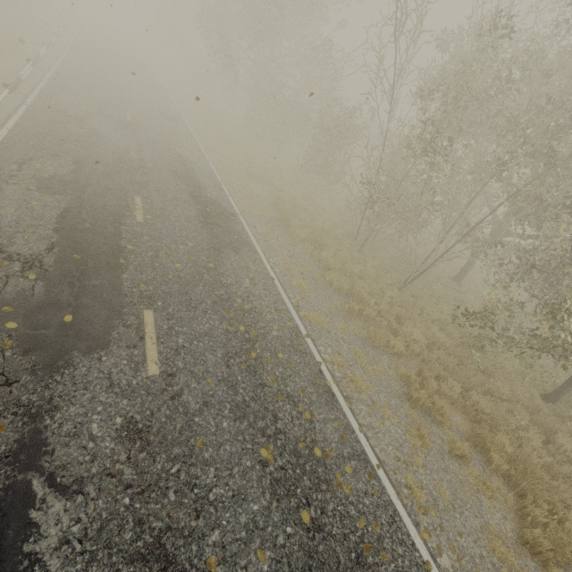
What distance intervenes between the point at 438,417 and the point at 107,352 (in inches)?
286

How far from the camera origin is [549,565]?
16.9ft

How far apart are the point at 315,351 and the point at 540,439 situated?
641 centimetres

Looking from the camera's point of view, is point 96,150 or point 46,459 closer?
point 46,459

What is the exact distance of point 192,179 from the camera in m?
12.0

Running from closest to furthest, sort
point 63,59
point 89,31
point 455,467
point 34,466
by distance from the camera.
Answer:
point 34,466 → point 455,467 → point 63,59 → point 89,31

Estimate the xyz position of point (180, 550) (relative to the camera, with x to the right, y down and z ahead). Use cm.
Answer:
(-122, 303, 328)

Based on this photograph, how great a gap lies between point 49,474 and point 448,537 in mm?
6161

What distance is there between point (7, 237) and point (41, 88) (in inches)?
494

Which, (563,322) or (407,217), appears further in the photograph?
(407,217)

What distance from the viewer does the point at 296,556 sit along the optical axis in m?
3.68

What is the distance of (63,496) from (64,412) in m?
1.03

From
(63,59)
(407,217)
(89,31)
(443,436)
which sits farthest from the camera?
(89,31)

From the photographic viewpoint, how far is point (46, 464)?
3404 mm

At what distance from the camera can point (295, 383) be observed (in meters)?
5.88

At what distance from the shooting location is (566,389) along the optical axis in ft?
31.1

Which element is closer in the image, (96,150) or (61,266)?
(61,266)

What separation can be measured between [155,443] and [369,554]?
11.2ft

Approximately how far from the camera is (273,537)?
3729 mm

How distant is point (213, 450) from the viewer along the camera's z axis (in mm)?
4242

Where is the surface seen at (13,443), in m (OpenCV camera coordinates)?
(-3.27, 1.89, 3.43)
